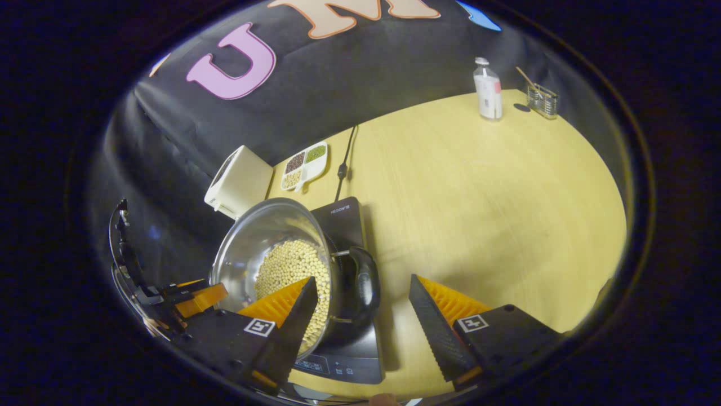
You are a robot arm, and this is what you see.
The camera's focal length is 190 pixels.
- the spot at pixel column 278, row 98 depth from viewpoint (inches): 14.9
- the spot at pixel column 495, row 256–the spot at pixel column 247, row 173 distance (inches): 24.6
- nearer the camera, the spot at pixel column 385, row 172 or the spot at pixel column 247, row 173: spot at pixel column 385, row 172
